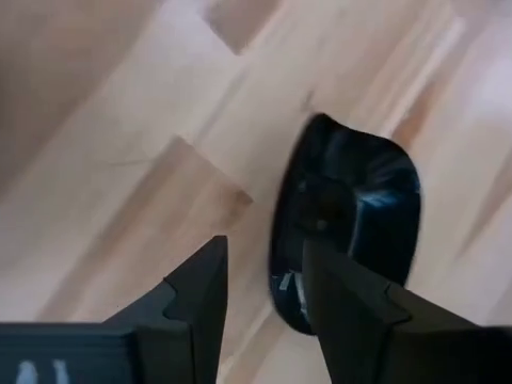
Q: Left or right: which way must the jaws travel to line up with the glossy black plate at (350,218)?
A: right
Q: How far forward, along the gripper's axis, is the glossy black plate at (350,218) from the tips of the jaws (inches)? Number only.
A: 1.9
